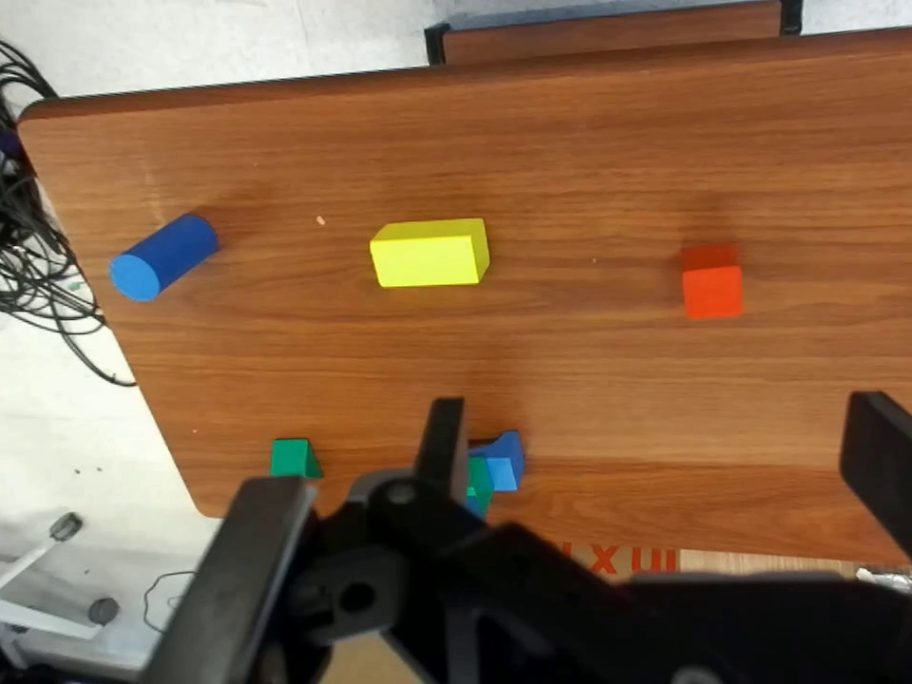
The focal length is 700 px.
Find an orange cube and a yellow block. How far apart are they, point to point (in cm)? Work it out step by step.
Orange cube: at (707, 262), depth ≈ 37.6 cm
Yellow block: at (428, 253), depth ≈ 38.7 cm
Offset across the image ≈ 15.2 cm
Depth offset = 38.7 − 37.6 = 1.1 cm
Total distance = √(offset across the image² + depth offset²) = √(15.2² + 1.1²) = 15.2 cm
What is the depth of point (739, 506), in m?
0.480
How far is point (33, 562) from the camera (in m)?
1.931
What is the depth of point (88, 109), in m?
0.408
